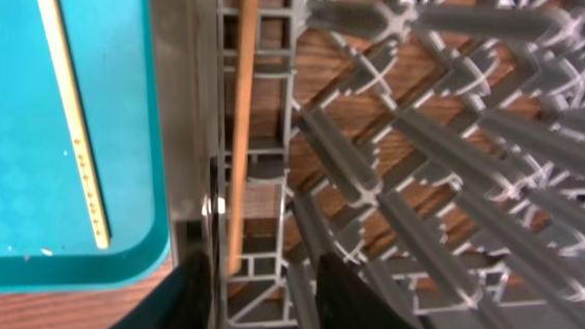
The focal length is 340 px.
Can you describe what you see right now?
I see a grey rack with a thin orange-brown stick in its side section, next to a blue tray holding a pale stick, with my dark gripper fingers at the bottom edge.
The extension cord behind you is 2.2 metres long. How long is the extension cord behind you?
The extension cord is 2.2 metres long.
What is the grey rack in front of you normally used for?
It is normally used for holding dishes while they dry.
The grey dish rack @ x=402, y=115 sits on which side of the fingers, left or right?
My answer: right.
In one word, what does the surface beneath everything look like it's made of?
Wood
